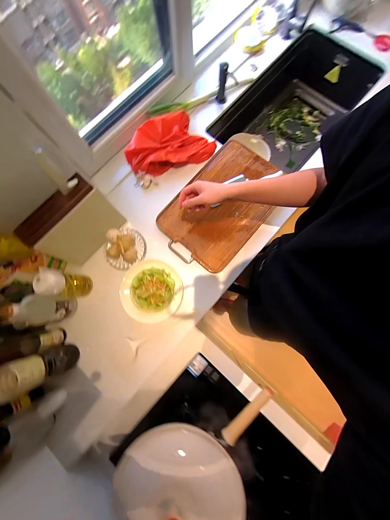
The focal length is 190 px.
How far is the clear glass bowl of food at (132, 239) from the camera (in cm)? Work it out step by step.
Edges: (125, 228), (125, 270)
True size ≈ 14.5 cm
Size in the image = 270 - 228 = 42 px
Depth = focal length × true size / size in the image = 190 × 14.5 / 42 = 65.6 cm
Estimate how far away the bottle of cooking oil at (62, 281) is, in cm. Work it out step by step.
Edges: (32, 280), (92, 289)
True size ≈ 18.3 cm
Size in the image = √((92 - 32)² + (289 - 280)²) = 61 px
Depth = focal length × true size / size in the image = 190 × 18.3 / 61 = 57.0 cm
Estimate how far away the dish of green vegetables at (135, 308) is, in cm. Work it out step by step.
Edges: (151, 259), (151, 324)
True size ≈ 20.8 cm
Size in the image = 324 - 259 = 65 px
Depth = focal length × true size / size in the image = 190 × 20.8 / 65 = 60.8 cm
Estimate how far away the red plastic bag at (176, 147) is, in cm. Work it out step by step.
Edges: (130, 167), (215, 141)
True size ≈ 31.8 cm
Size in the image = √((215 - 130)² + (167 - 141)²) = 89 px
Depth = focal length × true size / size in the image = 190 × 31.8 / 89 = 67.9 cm
